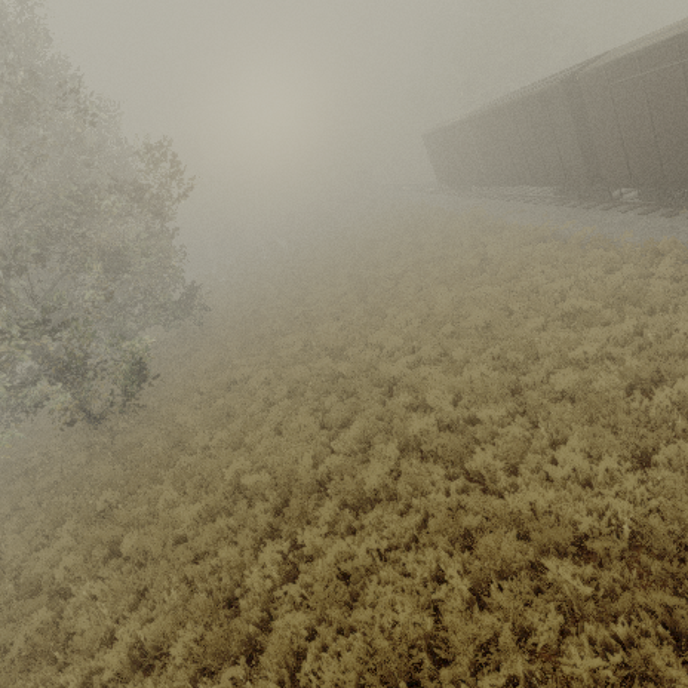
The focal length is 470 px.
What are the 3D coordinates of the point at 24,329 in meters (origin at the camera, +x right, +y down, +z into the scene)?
(-9.12, -0.42, 12.87)

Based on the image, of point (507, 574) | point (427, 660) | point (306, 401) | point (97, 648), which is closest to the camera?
point (427, 660)

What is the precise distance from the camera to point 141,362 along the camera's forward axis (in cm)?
1445

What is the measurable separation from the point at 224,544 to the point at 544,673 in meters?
5.51

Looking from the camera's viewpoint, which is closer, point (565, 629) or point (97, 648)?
point (565, 629)

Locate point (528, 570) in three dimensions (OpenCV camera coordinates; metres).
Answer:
(2.42, 2.97, 6.77)

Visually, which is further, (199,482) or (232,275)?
(232,275)

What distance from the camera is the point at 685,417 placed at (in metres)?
8.14

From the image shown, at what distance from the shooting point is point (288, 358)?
16877 millimetres

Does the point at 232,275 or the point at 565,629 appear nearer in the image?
the point at 565,629

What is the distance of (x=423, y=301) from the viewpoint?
16649 mm

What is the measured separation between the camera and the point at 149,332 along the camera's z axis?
106 ft

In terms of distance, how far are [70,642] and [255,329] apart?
52.7 feet

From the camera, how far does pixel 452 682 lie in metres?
5.67

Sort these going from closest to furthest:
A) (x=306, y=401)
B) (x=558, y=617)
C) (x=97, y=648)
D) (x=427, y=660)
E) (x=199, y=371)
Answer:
(x=558, y=617), (x=427, y=660), (x=97, y=648), (x=306, y=401), (x=199, y=371)

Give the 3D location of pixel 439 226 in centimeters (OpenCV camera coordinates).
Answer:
(558, -708, 2817)

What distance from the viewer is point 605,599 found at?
240 inches

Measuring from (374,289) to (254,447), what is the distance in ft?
36.0

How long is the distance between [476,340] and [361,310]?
25.4ft

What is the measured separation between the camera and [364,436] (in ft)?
35.6
